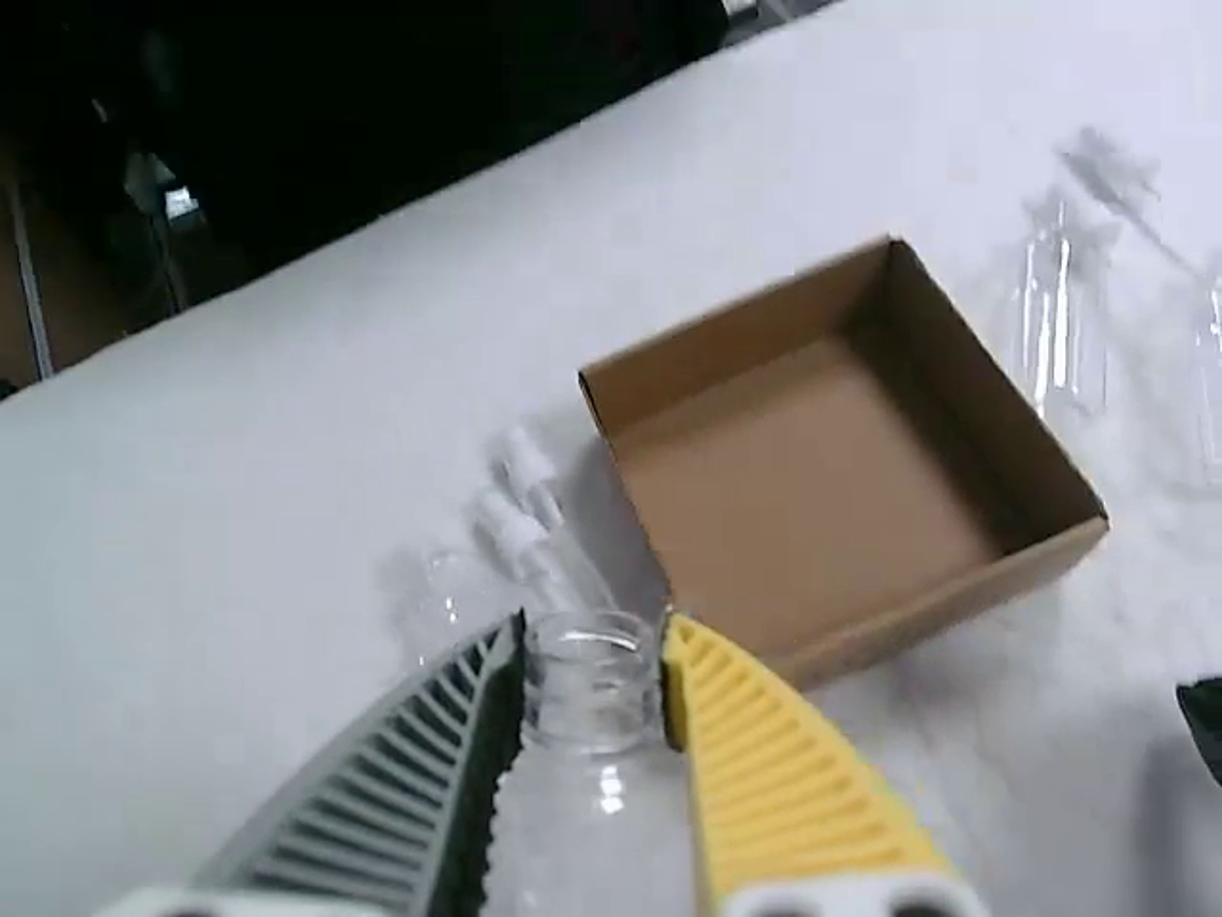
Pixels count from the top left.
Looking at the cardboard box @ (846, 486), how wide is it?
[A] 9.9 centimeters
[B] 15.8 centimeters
B
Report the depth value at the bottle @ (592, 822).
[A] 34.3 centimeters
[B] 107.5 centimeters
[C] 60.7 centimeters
A
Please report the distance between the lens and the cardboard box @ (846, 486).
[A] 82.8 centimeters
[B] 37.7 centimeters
B
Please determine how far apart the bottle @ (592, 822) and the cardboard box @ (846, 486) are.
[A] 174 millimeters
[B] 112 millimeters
A
